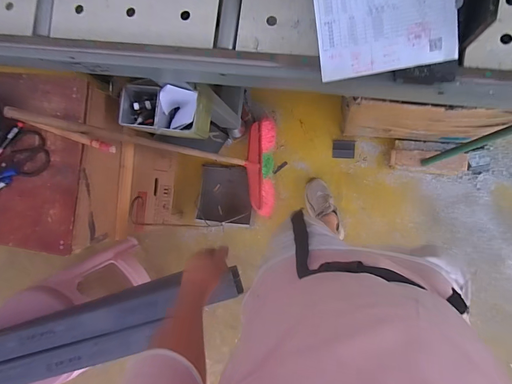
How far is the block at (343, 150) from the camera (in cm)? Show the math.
Endpoints: (332, 149), (355, 149)
Actual size ≈ 9.4 cm
Size in the image = 355 − 332 = 23 px
Focal length ≈ 320 px
Distance from the camera = focal length × actual size ÷ size in the image = 320 × 9.4 ÷ 23 = 130.8 cm
